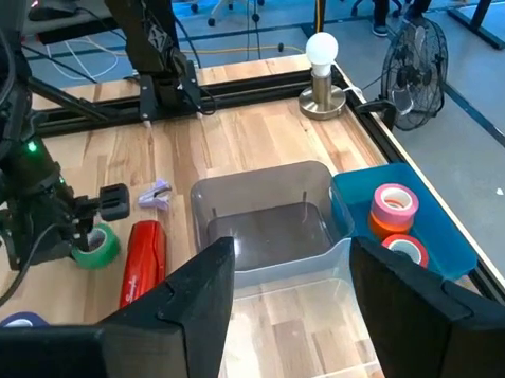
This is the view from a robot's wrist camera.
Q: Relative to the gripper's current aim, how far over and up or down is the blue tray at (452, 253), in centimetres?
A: Right 23.2 centimeters; down 17.5 centimeters.
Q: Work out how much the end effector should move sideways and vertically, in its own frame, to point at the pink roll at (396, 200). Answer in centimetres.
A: Right 18.2 centimeters; down 13.5 centimeters.
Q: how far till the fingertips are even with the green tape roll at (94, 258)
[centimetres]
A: Approx. 31.2 centimeters.
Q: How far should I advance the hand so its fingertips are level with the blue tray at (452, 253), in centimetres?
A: Approx. 28.7 centimeters.
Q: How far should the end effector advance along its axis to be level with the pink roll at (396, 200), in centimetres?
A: Approx. 36.8 centimeters.
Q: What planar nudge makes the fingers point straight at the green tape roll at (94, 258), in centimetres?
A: Left 24.8 centimeters; down 20.0 centimeters.
